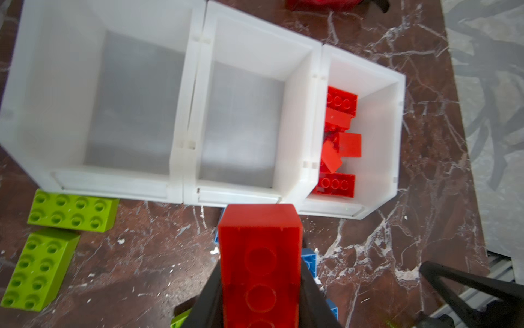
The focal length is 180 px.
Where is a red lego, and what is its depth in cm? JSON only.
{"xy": [261, 231], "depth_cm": 6.7}
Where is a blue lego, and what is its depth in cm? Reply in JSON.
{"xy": [310, 254], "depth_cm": 24.7}
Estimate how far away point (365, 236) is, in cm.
30.3
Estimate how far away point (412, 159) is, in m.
0.336
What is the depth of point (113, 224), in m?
0.209
